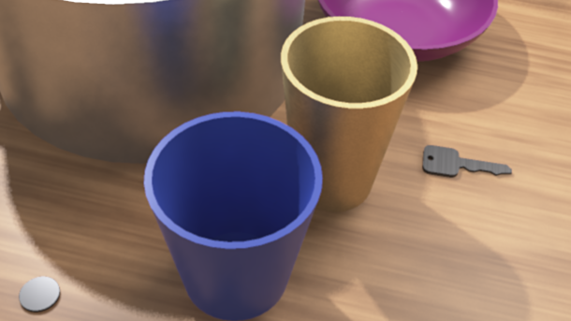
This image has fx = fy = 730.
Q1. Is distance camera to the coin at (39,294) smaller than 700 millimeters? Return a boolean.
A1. true

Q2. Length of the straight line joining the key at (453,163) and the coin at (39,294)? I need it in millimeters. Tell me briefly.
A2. Looks like 239 millimeters.

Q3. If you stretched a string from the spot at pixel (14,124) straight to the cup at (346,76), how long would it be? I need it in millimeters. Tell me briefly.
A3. approx 200 millimeters

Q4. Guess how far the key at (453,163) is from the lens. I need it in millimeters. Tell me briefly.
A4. 429 millimeters.

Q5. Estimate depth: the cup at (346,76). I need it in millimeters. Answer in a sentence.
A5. The depth is 393 millimeters.

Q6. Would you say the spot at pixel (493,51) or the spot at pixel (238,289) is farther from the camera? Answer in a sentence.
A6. It's the spot at pixel (493,51).

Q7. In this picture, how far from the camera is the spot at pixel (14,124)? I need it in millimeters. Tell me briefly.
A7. Around 439 millimeters.

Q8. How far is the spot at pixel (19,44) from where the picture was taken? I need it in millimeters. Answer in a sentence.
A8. The depth is 369 millimeters.

